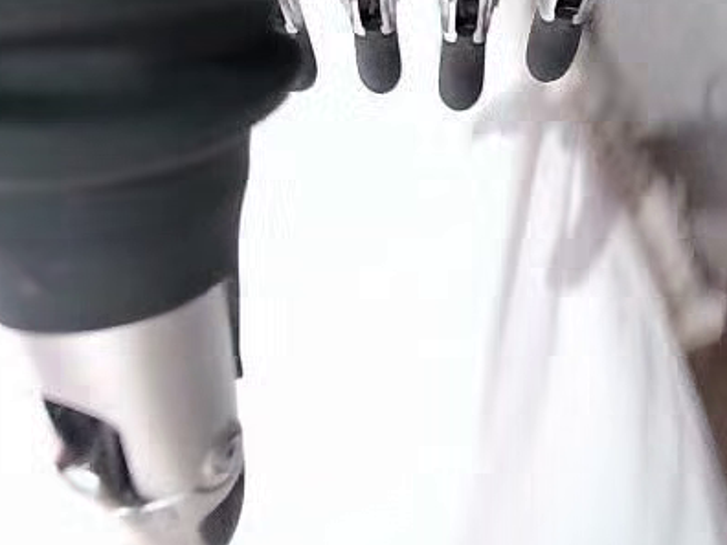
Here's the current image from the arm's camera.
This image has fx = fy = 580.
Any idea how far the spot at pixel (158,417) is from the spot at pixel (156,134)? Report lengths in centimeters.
Around 3.7 centimeters.
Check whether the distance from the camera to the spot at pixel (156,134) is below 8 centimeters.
Yes.
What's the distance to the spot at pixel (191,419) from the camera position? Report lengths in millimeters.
Around 78 millimeters.
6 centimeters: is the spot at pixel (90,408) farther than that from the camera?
Yes.
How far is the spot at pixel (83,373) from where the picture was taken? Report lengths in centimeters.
Around 7.0 centimeters.
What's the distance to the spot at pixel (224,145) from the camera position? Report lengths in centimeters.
Around 6.1 centimeters.
